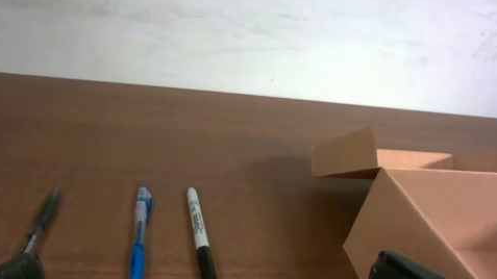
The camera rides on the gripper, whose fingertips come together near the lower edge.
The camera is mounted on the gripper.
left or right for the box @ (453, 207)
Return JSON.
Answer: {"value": "right"}
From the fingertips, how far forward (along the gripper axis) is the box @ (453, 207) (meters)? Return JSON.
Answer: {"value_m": 0.191}
